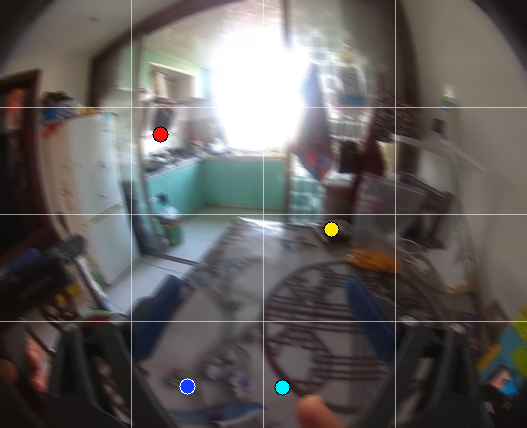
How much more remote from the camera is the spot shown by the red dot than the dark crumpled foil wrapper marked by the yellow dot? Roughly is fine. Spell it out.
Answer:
One thousand six hundred ninety-four millimetres.
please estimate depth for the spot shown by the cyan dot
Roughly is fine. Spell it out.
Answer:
Two hundred forty-seven millimetres.
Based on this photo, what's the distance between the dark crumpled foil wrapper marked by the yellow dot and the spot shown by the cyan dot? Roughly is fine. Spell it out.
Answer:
Five hundred thirty-one millimetres.
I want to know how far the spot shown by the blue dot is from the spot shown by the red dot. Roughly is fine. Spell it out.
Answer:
Two thousand nine hundred fifteen millimetres.
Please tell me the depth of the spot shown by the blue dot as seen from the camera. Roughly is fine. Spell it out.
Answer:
Two hundred thirty-seven millimetres.
